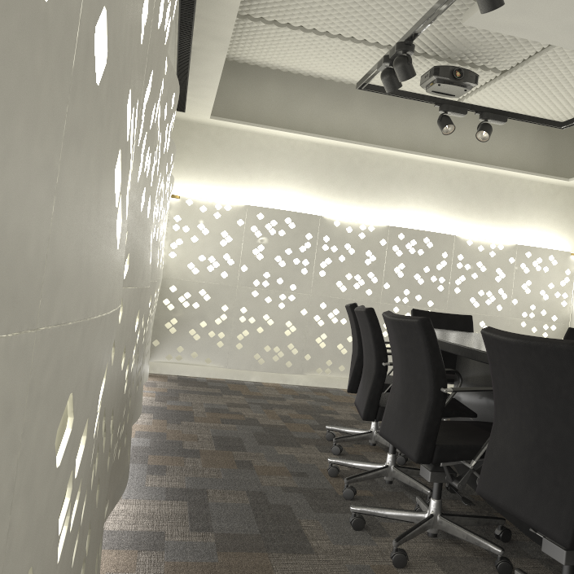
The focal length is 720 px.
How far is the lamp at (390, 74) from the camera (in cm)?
383.6
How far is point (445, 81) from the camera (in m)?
4.885
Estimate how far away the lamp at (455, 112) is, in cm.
460.7
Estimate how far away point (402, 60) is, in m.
3.558
